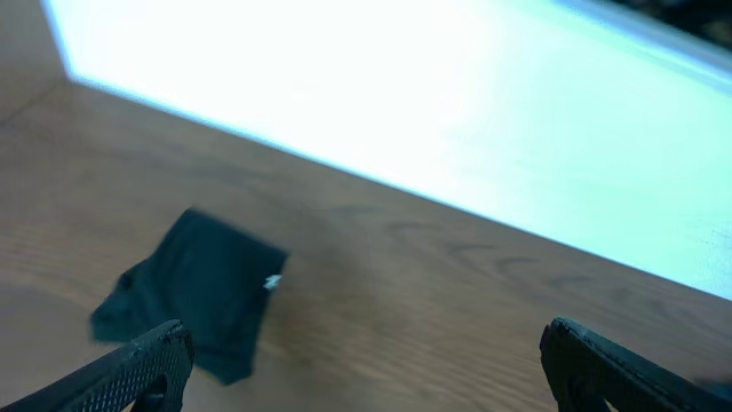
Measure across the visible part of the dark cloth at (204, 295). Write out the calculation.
Actual size: about 16.9 cm
Edges: (129, 269), (262, 315)
Size in pixels = sqrt((262 - 129)^2 + (315 - 269)^2) = 141 px
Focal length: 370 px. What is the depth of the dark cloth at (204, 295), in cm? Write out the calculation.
Distance = focal length * actual size / size in pixels = 370 * 16.9 / 141 = 44.3 cm
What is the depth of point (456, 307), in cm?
57.4
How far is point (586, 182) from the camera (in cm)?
60.6
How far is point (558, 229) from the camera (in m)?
0.697
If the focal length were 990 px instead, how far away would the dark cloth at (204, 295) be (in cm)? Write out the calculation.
Distance = focal length * actual size / size in pixels = 990 * 16.9 / 141 = 118.7 cm
